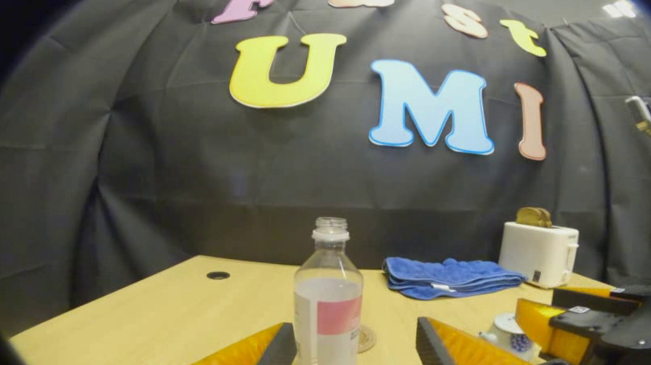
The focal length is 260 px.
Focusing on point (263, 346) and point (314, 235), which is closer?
point (263, 346)

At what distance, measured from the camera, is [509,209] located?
0.681 m

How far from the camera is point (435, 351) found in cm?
8.6

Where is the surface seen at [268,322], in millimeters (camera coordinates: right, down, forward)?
(-103, 263, 363)

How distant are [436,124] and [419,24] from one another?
51.9 centimetres

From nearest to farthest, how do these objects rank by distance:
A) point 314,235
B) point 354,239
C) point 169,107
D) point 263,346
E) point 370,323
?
point 263,346 < point 314,235 < point 370,323 < point 354,239 < point 169,107

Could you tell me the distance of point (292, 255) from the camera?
707 mm

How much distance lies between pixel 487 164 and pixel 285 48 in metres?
0.811

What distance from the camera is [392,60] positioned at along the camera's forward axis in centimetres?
75.6

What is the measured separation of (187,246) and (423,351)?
32.02 inches

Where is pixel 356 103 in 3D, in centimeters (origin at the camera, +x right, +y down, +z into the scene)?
(8.9, -27.7, 74.6)

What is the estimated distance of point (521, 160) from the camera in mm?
694

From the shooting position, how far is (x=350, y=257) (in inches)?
27.39

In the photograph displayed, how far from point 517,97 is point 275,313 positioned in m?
1.083

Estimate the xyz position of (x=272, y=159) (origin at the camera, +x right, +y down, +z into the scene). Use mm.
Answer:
(-157, -79, 740)

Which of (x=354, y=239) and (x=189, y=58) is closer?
(x=354, y=239)

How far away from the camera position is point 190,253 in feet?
2.381

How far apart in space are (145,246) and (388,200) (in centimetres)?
85.4

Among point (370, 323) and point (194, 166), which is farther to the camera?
point (194, 166)

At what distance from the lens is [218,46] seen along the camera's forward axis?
2.667 feet

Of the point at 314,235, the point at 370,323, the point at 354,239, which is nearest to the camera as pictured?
the point at 314,235

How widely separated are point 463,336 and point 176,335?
0.394m

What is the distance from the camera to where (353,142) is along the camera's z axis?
731 mm
